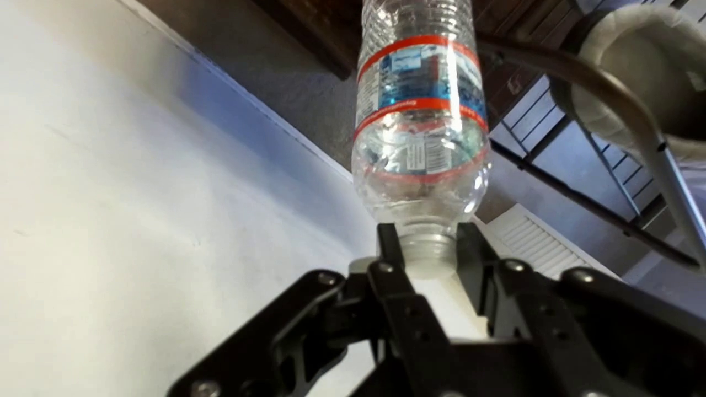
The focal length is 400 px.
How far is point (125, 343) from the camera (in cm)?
25.3
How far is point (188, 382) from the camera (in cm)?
8.2
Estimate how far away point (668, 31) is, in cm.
26.5
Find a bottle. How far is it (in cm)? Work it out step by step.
Position in the image: (422, 111)
Endpoints: (354, 132), (487, 132)
Span in the image = 487 - 354 = 133 px
Actual span ≈ 6.0 cm
Depth = focal length * actual span / span in the image = 400 * 6.0 / 133 = 18.0 cm
